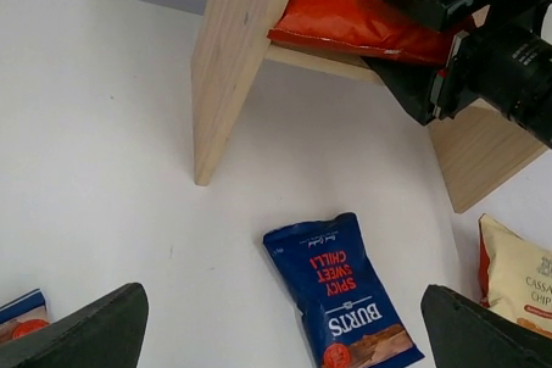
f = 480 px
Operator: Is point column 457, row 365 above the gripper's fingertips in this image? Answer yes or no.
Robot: no
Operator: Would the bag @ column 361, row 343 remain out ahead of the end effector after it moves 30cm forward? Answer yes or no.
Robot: no
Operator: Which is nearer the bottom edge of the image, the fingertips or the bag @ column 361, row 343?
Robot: the bag @ column 361, row 343
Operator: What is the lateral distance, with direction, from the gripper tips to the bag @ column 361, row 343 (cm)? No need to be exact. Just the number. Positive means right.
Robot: 7
